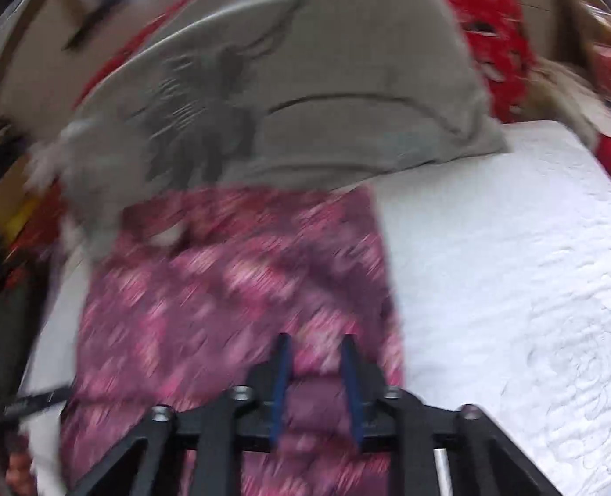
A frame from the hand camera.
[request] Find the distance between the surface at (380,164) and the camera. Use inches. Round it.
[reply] approximately 10 inches
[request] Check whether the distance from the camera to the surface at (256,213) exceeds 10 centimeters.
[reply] yep
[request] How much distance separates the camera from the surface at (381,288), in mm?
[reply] approximately 174 millimeters
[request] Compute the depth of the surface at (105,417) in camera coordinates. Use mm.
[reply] approximately 185 millimeters
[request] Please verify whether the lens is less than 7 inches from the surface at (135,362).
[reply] nope
